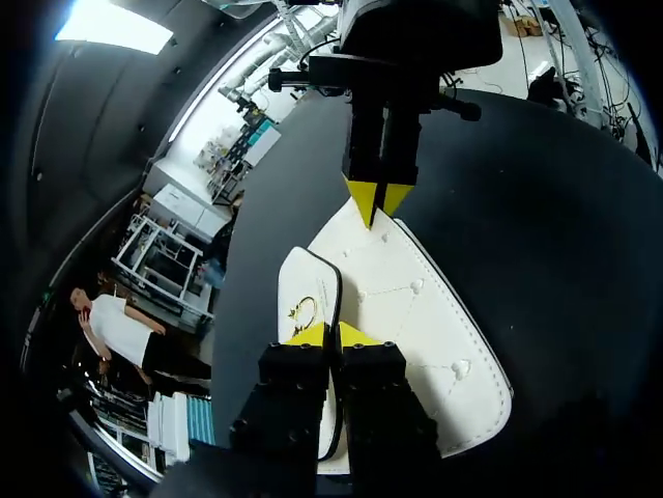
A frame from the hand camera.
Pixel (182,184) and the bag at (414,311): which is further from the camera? Pixel (182,184).
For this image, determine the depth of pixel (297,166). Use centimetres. 59.9 centimetres.
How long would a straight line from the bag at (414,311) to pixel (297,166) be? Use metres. 0.579 metres.
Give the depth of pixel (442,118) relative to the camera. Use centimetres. 24.6 centimetres.
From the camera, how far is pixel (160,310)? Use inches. 94.0 inches.
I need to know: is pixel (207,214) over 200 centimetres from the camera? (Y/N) Y.
